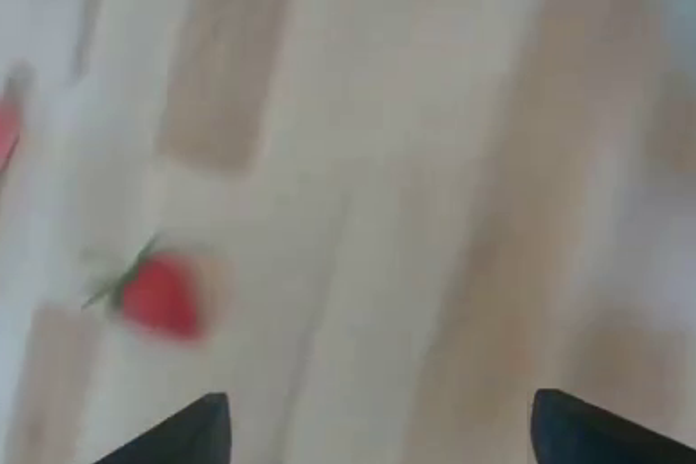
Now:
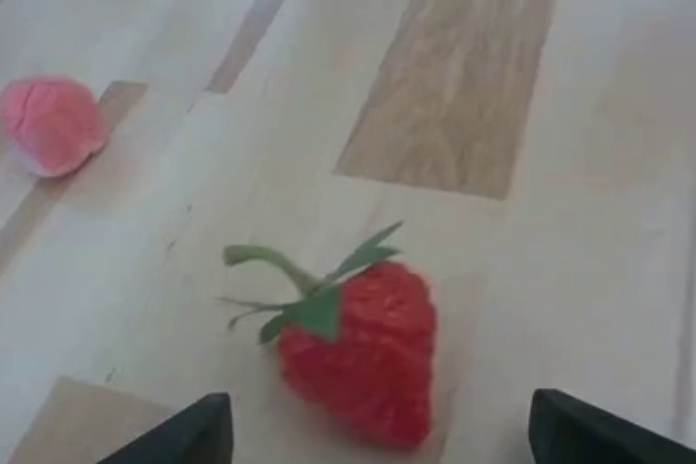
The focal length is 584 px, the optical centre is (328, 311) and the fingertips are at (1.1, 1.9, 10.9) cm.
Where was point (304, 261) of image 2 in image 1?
[131, 233]
